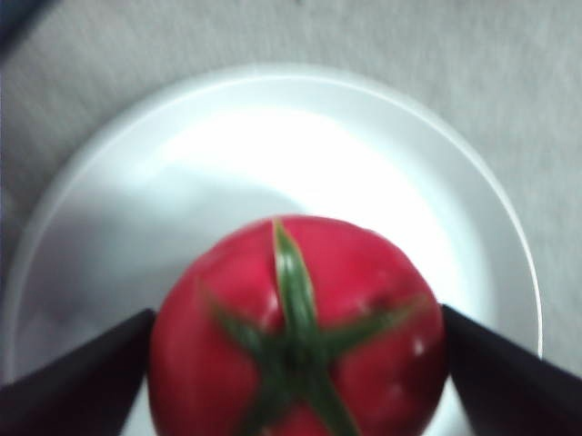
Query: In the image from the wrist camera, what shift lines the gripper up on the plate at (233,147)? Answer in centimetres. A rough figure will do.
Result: Move 3 centimeters left and 4 centimeters up to align with the plate at (233,147).
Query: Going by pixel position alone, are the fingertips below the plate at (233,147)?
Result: Yep.
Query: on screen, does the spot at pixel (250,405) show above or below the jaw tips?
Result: The spot at pixel (250,405) appears below the jaw tips in the frame.
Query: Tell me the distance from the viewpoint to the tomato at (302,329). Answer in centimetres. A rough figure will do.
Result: Around 9 centimeters.
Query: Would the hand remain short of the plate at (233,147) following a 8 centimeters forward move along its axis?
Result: Nope.
